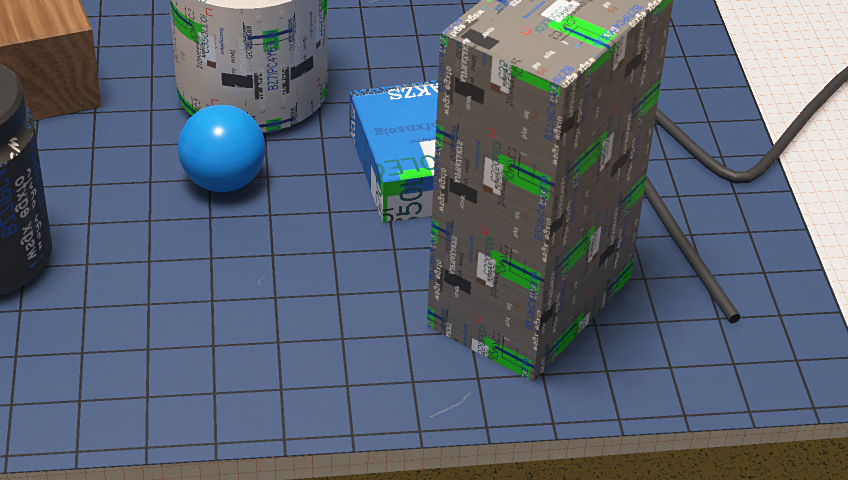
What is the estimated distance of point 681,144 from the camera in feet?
2.945

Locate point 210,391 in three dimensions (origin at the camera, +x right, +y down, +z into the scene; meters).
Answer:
(-0.094, 0.067, 0.762)

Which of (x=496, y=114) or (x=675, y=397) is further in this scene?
(x=675, y=397)

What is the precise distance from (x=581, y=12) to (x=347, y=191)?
0.677 ft

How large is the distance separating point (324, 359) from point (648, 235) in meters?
0.178

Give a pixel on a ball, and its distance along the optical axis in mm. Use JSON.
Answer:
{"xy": [221, 148], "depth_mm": 832}

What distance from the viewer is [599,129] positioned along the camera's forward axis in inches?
27.96

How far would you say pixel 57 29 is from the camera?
0.871 meters

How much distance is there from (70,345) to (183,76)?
17.1 cm

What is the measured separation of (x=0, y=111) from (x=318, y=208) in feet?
0.572

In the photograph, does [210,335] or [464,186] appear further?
[210,335]

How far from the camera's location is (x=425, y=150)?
2.782ft

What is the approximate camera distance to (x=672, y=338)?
79.6cm

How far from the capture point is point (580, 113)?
2.251 ft

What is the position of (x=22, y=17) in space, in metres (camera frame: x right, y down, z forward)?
(-0.203, -0.112, 0.878)

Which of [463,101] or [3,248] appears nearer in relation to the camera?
[463,101]

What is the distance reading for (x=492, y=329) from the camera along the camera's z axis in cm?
76.9

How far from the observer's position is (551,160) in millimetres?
688
